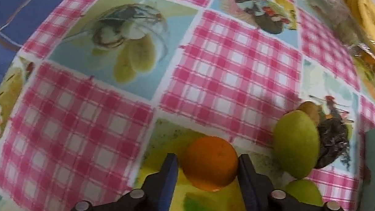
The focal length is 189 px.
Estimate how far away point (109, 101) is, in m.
0.124
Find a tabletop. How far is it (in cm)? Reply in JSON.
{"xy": [232, 64], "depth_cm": 16.1}
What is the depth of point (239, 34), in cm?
17.5
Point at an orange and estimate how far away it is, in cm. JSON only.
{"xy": [211, 163], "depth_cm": 10.2}
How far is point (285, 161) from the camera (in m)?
0.123
